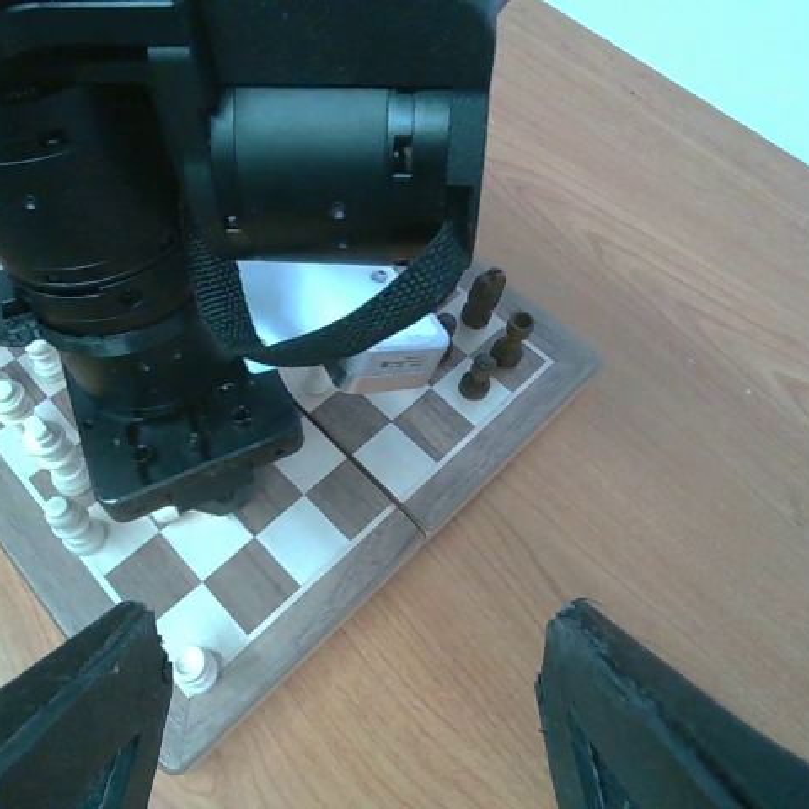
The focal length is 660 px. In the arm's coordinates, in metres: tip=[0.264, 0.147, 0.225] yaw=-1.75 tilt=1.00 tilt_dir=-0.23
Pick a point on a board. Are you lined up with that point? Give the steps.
Board: at (250, 585)
Going straight down, the gripper lands at: (308, 745)
Error right in the picture ≈ -0.028 m
Error up in the picture ≈ 0.059 m
Picture right, in the arm's axes = (cos(yaw), sin(yaw)) = (cos(-1.75), sin(-1.75)) = (-0.178, -0.984)
Picture up, in the arm's axes = (-sin(yaw), cos(yaw)) = (0.984, -0.178)
Move = error right · picture right + error up · picture up = -0.028 · (-0.178, -0.984) + 0.059 · (0.984, -0.178) = (0.063, 0.017) m
Goal = tip + move = (0.264, 0.147) + (0.063, 0.017) = (0.327, 0.164) m
Length of the move = √(0.063² + 0.017²) = 0.065 m
Lined up (within 0.02 m)? 0.065 ≥ 0.02, so no
